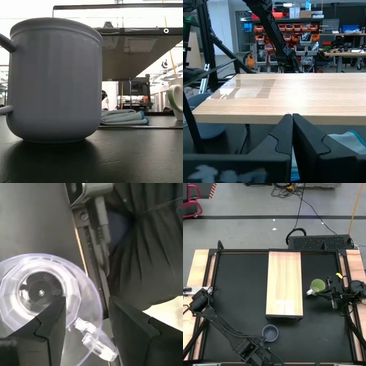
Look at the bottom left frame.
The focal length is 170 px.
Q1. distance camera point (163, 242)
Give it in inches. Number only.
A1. 18.2

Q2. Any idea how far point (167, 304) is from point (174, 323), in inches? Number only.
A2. 6.5

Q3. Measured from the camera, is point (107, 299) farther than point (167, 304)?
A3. no

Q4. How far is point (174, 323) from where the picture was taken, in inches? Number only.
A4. 50.5

